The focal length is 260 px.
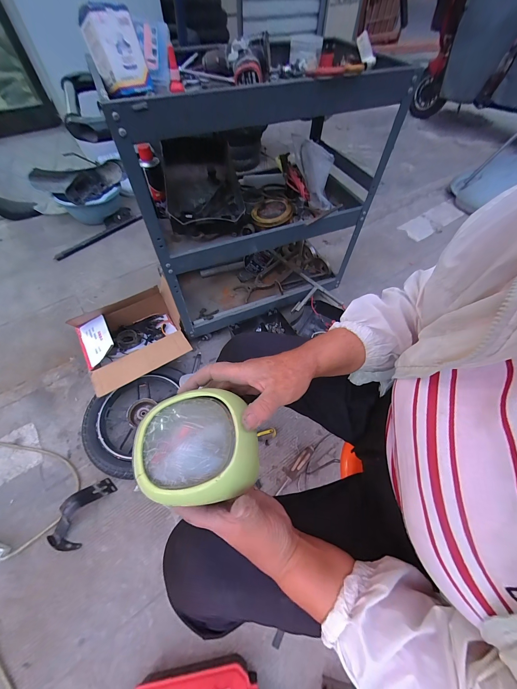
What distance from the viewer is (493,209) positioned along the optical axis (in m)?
0.216

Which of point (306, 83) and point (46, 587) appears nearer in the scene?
point (306, 83)

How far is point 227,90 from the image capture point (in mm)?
460

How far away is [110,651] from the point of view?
23.67 inches

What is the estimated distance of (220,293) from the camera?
111.1 cm

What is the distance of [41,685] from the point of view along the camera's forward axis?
1.888 feet

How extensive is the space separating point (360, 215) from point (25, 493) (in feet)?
4.383

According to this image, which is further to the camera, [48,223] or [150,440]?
[48,223]

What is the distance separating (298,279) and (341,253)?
449 millimetres

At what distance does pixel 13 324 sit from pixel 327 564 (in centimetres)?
145.7

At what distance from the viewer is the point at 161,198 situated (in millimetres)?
802

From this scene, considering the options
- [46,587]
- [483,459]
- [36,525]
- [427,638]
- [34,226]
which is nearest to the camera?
[483,459]

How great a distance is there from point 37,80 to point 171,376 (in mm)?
2114

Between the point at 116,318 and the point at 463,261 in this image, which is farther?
the point at 116,318

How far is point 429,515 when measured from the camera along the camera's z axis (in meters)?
0.208

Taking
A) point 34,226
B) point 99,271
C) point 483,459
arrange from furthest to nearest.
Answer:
point 34,226 → point 99,271 → point 483,459

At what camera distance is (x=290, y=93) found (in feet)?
1.600

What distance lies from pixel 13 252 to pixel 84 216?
0.394 m

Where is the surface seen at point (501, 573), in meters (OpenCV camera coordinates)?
(0.153, 0.145, 0.162)

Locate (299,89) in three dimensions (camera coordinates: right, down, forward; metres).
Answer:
(0.077, -0.480, 0.482)

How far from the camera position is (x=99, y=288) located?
1.221 meters

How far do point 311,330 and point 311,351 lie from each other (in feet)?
2.597

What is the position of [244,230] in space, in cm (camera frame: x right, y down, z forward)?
(-4.3, -34.3, 77.6)
